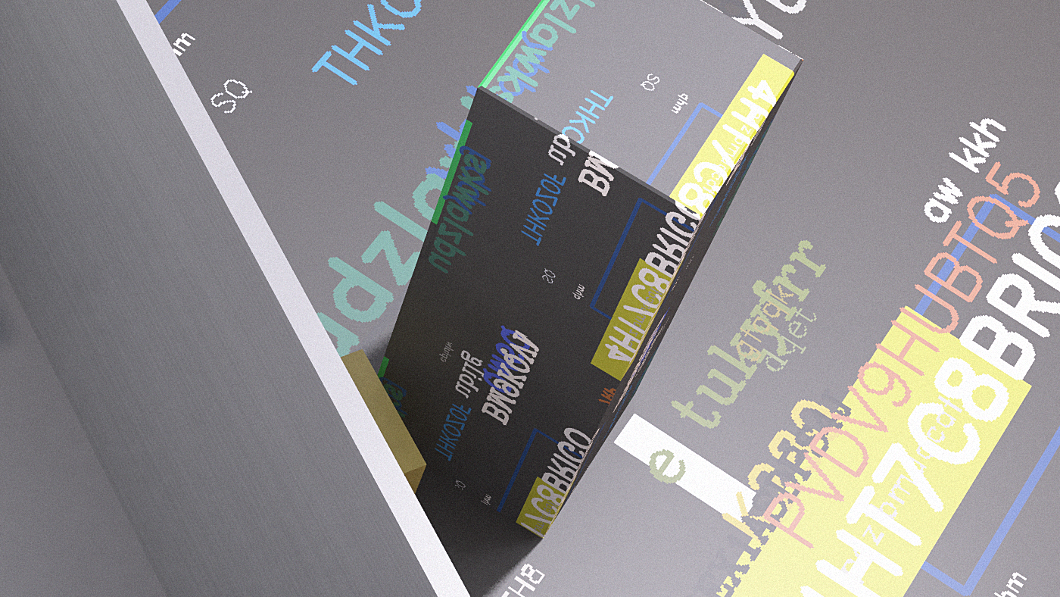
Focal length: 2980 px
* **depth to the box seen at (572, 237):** 88.1 centimetres
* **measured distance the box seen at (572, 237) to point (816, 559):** 21.0 centimetres
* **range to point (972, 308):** 110.7 centimetres
